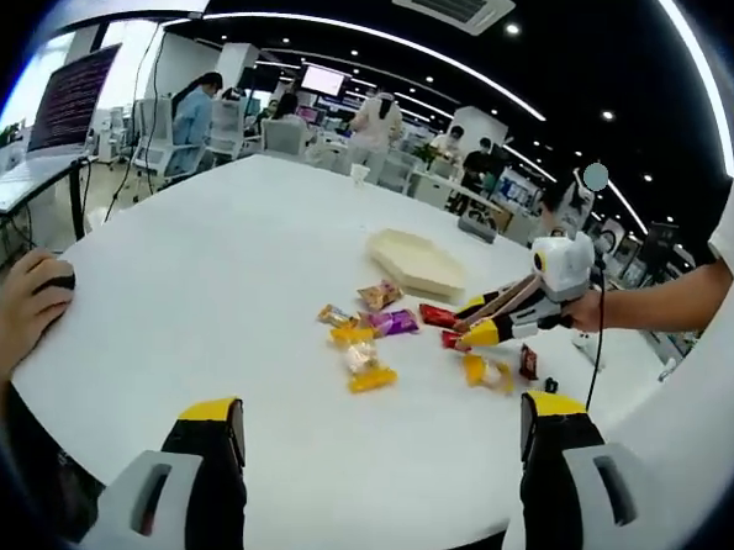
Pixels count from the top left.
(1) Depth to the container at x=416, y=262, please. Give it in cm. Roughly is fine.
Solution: Its depth is about 53 cm.
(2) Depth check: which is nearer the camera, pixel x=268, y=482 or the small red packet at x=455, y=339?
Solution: Pixel x=268, y=482, I think.
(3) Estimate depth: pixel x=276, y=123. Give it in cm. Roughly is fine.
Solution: 184 cm or so.
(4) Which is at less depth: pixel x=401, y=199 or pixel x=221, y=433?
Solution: Pixel x=221, y=433 is closest.
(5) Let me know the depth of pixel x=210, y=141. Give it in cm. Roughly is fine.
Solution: Approximately 187 cm.
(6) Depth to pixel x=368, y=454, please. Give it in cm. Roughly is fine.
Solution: About 18 cm from the camera.
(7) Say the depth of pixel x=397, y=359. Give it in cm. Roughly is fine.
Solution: Around 29 cm.
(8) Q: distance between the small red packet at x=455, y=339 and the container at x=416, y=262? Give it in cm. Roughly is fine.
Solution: Close to 23 cm.
